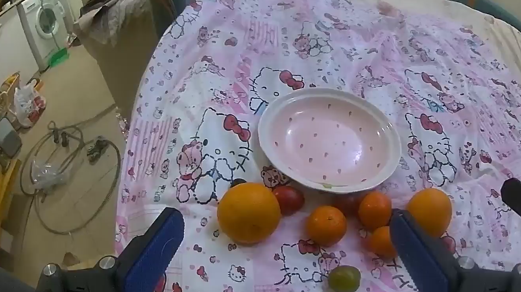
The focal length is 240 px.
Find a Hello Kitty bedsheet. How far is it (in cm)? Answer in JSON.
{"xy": [363, 55], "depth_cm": 51.1}
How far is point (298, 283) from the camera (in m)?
0.206
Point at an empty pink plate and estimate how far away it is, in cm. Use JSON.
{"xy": [330, 141], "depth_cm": 34.8}
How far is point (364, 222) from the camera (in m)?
0.248
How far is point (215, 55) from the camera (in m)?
0.428
